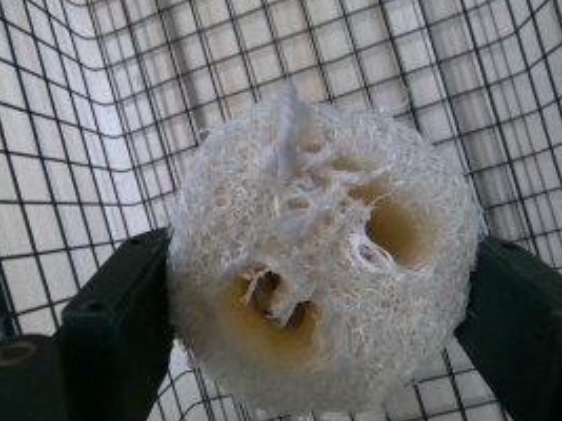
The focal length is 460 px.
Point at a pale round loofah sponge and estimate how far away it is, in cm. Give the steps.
Location: (329, 228)
Endpoints: (274, 411), (362, 112)
Apparent span = sqrt((362 - 274)^2 + (411 - 112)^2) = 312 px
True span: about 5.0 cm
Distance from the camera = focal length * true span / apparent span = 460 * 5.0 / 312 = 7.4 cm
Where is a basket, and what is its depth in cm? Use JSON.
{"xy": [546, 70], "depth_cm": 15.0}
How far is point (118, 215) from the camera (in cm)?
17.6
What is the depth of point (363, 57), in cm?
16.2
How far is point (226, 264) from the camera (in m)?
0.069
